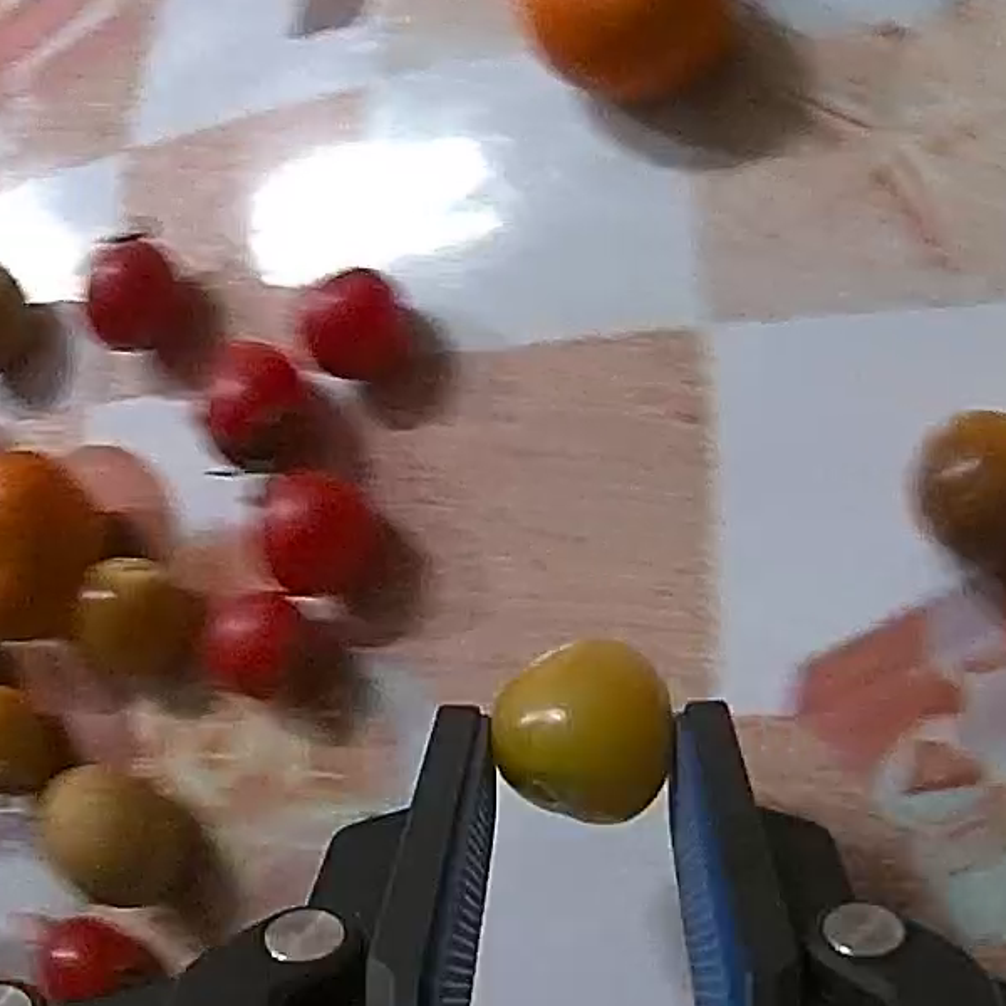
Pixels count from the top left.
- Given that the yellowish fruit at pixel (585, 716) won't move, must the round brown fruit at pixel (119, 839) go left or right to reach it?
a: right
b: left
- a
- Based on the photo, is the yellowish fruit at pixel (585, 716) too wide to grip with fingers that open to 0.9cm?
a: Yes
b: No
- a
